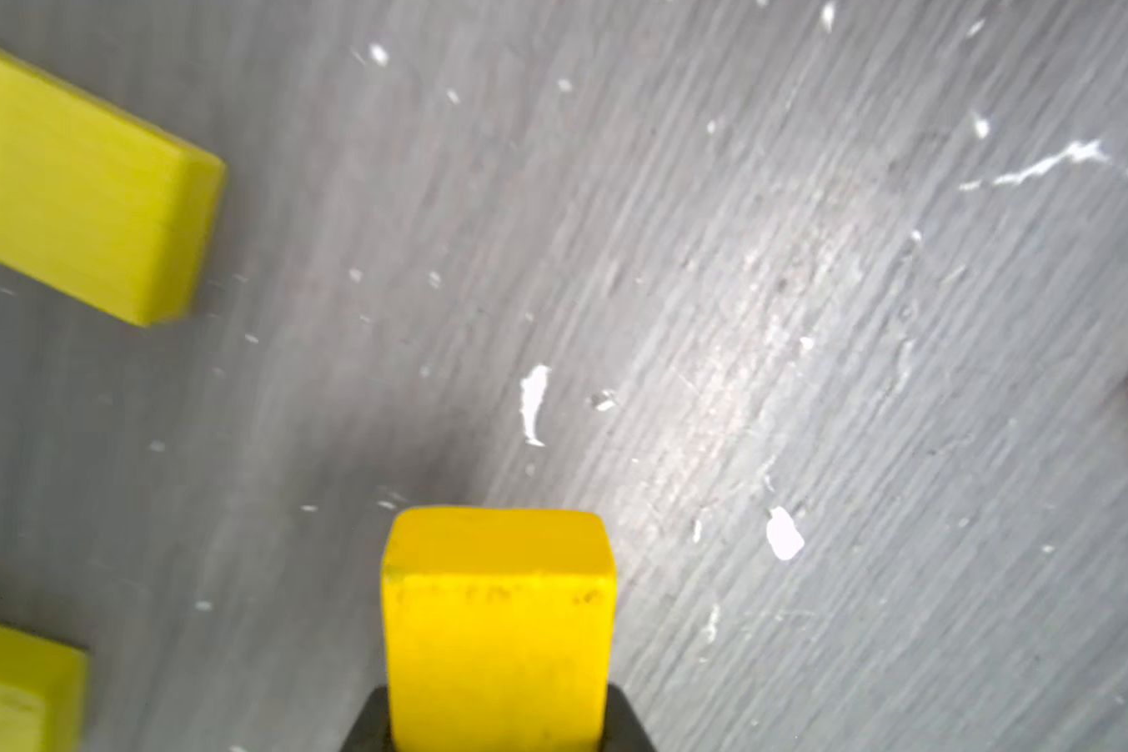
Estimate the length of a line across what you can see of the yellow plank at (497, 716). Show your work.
Physical size: about 2.8 cm
Edge pixels: (391, 716), (603, 716)
Size in pixels = 603 - 391 = 212 px
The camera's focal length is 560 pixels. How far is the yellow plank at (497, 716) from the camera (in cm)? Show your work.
Distance = focal length * physical size / size in pixels = 560 * 2.8 / 212 = 7.4 cm
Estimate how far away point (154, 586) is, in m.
0.125
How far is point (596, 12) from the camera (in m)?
0.095
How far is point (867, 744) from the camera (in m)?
0.133
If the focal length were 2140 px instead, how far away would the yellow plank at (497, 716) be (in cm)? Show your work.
Distance = focal length * physical size / size in pixels = 2140 * 2.8 / 212 = 28.3 cm
